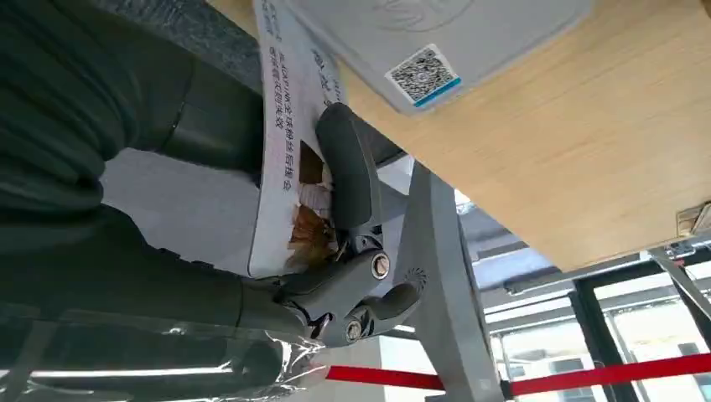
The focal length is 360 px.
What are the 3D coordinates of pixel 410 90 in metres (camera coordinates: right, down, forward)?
(0.027, -0.056, 0.179)

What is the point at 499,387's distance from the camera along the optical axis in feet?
3.883

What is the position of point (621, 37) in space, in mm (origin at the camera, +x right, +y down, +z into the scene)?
(126, -79, 170)

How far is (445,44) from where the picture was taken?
0.159 m

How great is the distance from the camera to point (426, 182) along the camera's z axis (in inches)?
54.38

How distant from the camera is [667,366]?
1080 millimetres

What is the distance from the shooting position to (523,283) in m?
3.214

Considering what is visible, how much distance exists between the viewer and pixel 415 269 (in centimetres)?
125.8

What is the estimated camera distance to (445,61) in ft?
0.545

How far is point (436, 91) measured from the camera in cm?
18.1

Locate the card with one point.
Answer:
(286, 142)

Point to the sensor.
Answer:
[435,34]

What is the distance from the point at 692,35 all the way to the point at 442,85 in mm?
121
